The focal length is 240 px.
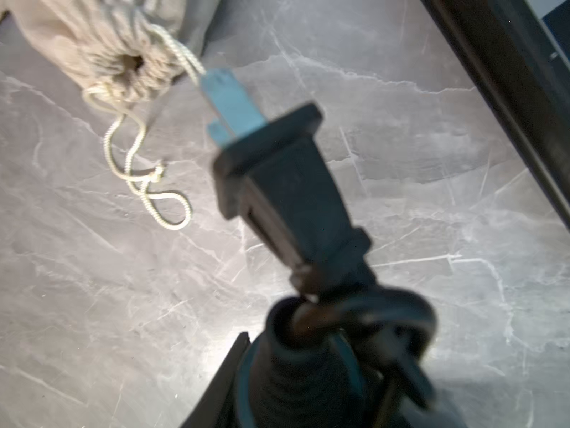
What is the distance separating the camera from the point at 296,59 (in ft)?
0.562

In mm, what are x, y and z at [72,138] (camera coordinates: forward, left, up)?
(213, 180, 60)

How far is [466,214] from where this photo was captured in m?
0.160

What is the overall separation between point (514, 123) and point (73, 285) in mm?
364

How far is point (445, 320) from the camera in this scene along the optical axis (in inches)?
6.66

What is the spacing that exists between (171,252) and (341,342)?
0.566 feet

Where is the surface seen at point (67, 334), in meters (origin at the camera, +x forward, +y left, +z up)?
(0.234, 0.199, -0.103)

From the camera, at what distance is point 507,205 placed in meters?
0.154

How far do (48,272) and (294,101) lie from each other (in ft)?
0.859

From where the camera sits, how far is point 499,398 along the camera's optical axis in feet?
0.548

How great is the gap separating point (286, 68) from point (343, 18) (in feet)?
0.163

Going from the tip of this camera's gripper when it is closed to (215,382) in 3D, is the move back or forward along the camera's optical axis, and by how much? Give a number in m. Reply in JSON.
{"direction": "back", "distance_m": 0.030}

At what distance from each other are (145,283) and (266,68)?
19.1 cm

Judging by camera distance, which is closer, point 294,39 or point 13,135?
point 294,39

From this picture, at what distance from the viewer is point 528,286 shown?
0.513ft

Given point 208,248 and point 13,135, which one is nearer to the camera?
point 208,248

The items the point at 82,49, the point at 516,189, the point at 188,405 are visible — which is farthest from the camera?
the point at 188,405

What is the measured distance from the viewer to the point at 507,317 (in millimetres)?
161

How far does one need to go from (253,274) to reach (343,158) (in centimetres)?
10.9

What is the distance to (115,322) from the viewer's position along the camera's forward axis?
0.223m

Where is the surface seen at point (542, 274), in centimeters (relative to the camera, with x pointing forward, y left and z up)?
(15.4, -17.5, -3.8)

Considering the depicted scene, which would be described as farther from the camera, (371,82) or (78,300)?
(78,300)

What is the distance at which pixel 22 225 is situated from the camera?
0.761 ft

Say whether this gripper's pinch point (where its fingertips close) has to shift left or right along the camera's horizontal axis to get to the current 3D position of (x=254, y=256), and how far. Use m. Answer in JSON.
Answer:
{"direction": "left", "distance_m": 0.029}

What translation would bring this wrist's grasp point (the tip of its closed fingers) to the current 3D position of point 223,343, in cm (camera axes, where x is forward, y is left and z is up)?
(10.9, 5.7, -5.2)

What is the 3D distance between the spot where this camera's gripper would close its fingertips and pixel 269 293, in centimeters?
9.9

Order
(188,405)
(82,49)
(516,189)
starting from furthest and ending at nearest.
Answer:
1. (188,405)
2. (516,189)
3. (82,49)
